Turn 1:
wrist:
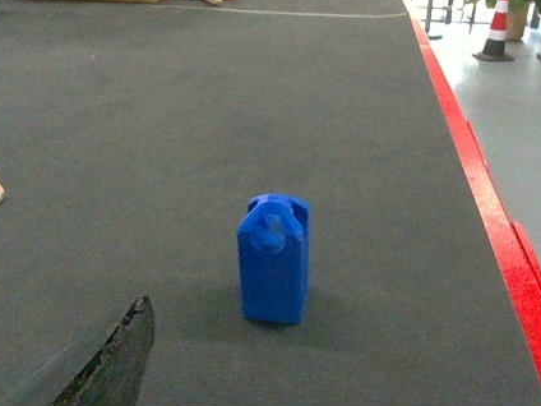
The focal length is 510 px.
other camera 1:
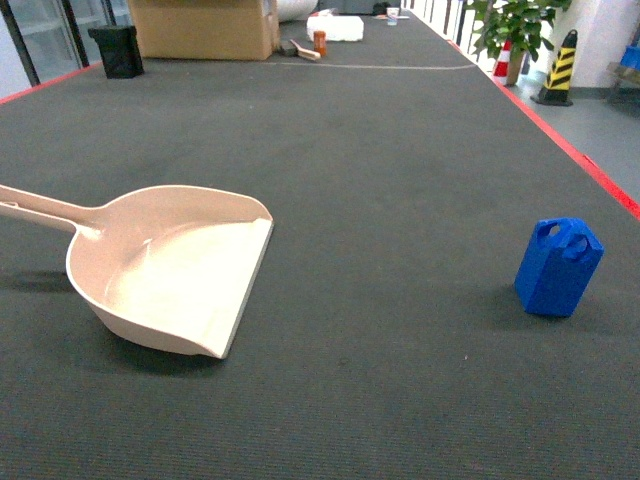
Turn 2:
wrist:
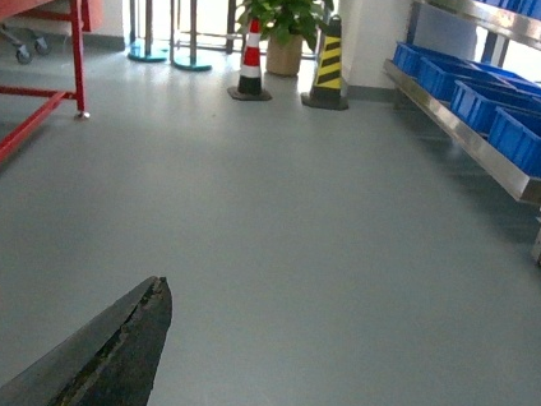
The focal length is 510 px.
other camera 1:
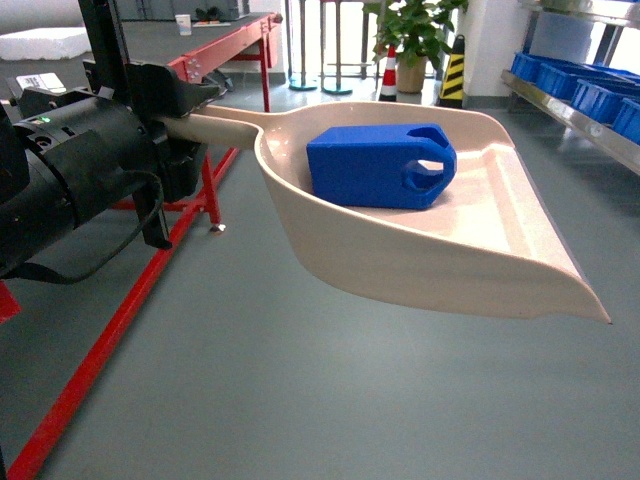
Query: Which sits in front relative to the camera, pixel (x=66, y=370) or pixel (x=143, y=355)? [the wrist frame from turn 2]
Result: Pixel (x=66, y=370)
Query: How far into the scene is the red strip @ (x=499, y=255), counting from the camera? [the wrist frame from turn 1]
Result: 18.2 inches
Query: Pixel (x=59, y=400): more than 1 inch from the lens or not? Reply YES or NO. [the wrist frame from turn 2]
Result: YES
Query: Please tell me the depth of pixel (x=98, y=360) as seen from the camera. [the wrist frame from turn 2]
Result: 3.1 inches
